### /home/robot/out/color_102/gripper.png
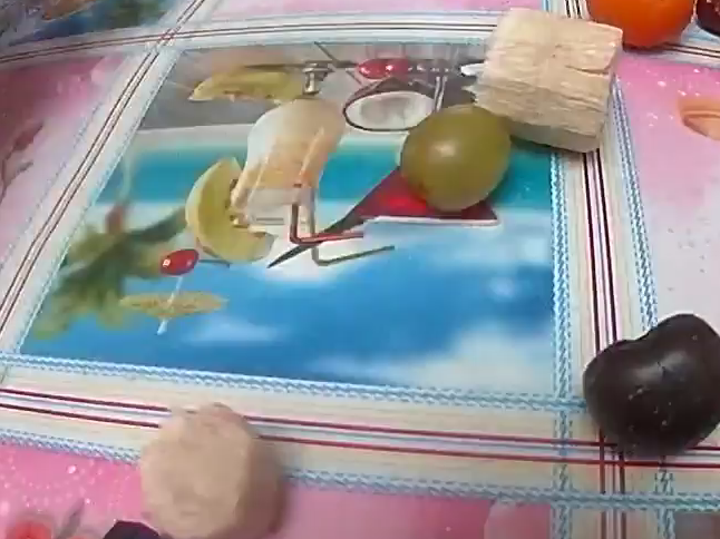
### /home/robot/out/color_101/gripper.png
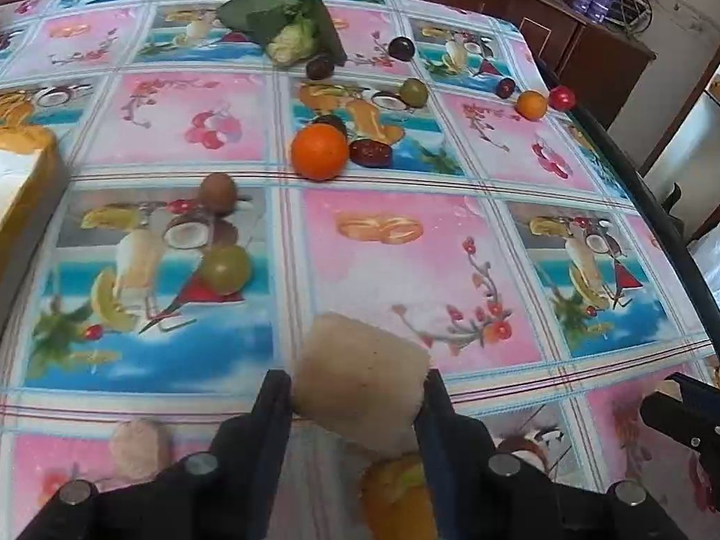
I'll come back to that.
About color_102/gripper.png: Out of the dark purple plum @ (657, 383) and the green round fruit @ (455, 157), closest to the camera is the dark purple plum.
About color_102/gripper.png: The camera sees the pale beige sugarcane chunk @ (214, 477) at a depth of 104 mm.
